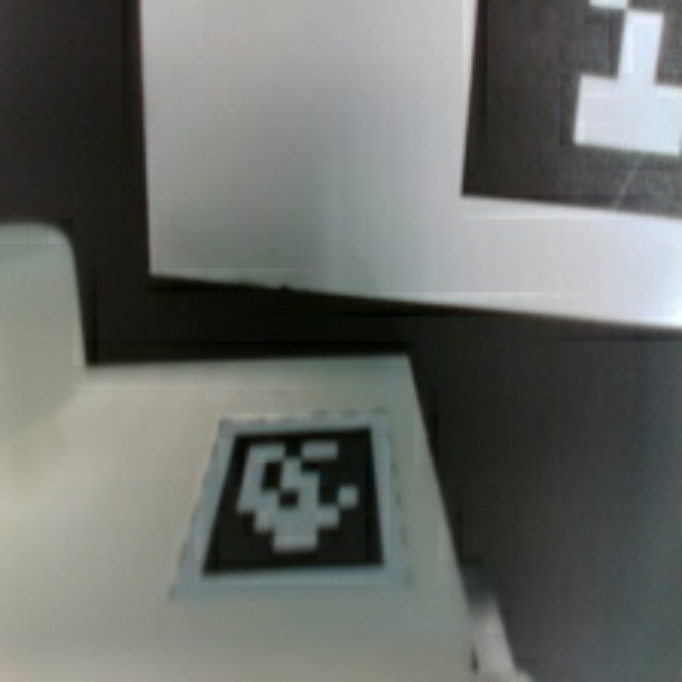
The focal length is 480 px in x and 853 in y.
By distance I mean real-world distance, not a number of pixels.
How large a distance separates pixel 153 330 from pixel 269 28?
0.117 ft

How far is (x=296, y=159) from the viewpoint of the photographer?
3.16 inches

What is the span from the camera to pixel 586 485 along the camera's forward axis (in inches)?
3.67

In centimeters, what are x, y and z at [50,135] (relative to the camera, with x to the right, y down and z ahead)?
(-4.9, -1.9, 7.9)

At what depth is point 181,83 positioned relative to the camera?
78 millimetres

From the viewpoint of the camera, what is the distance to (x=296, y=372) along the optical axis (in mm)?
84

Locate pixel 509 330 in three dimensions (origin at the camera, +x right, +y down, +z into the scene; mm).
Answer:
(30, -1, 87)

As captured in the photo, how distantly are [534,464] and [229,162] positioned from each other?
0.064 metres

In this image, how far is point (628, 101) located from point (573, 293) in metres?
0.020

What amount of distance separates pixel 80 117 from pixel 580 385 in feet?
0.298

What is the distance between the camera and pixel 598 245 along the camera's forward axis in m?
0.084

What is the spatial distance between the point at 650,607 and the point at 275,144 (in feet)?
0.298

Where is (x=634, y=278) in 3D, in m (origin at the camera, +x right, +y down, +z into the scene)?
(0.051, -0.006, 0.086)

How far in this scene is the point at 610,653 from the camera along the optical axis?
0.100 meters

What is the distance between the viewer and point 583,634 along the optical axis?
99mm

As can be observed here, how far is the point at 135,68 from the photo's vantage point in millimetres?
77

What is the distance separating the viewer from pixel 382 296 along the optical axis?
0.085 metres

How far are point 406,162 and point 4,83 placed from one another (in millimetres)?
66

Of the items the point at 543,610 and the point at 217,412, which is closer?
the point at 217,412

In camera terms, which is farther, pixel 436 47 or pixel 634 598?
pixel 634 598
